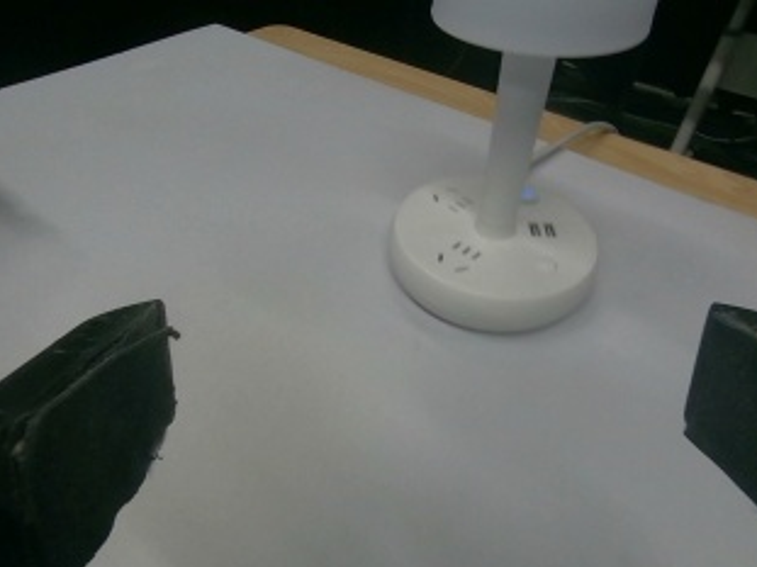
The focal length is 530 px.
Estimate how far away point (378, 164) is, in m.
0.403
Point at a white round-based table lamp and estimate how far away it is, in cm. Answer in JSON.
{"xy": [495, 239], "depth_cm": 29.2}
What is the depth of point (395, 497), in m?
0.218
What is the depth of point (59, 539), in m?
0.061
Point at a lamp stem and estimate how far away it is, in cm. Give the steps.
Position in the image: (526, 71)
Edge pixels: (490, 142), (531, 149)
Size in pixels = sqrt((531 - 490)^2 + (149 - 142)^2) = 42 px
Actual size: about 2.0 cm
Distance from the camera = focal length * actual size / size in pixels = 530 * 2.0 / 42 = 25.2 cm
